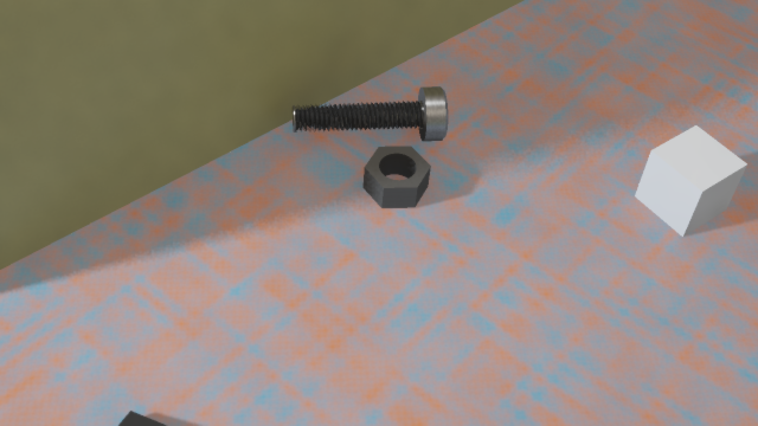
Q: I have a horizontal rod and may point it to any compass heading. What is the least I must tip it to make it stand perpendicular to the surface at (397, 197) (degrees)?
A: 0
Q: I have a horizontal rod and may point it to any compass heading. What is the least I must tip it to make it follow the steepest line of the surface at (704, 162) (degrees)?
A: 0
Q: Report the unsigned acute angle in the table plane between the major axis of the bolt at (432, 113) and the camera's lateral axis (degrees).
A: 7
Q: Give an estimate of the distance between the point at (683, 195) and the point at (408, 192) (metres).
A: 0.089
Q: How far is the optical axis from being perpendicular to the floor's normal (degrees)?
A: 48
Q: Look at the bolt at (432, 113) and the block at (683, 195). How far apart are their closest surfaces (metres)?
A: 0.067
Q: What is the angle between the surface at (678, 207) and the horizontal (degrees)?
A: 90
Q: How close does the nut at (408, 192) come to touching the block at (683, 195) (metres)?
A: 0.071
